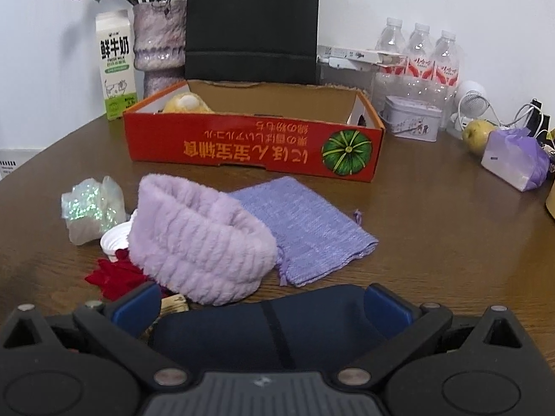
For the red cardboard box and the pear at (476, 133), whose distance to the camera is larger? -> The pear
How broad is the lilac fluffy cloth at (194, 237)? -> 0.090 metres
